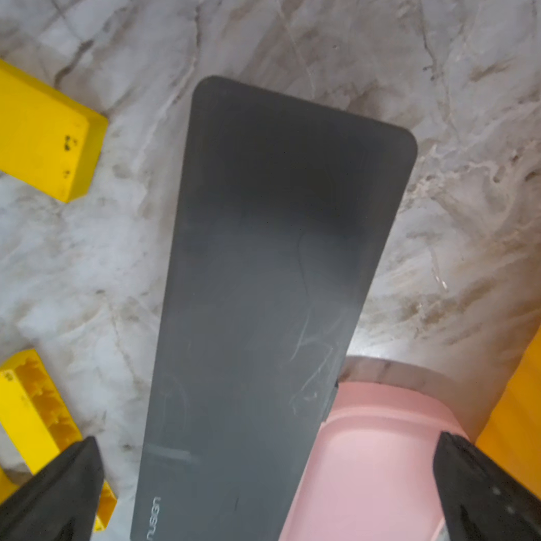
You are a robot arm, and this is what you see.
> From fingertips to the black pencil case seen at (276, 286), what's the distance? Use a full sentence.
From the end effector fingertips to the black pencil case seen at (276, 286) it is 4.7 cm.
> From fingertips to the pink pencil case seen at (373, 474), what's the distance? Use a full sentence.
From the end effector fingertips to the pink pencil case seen at (373, 474) it is 8.9 cm.
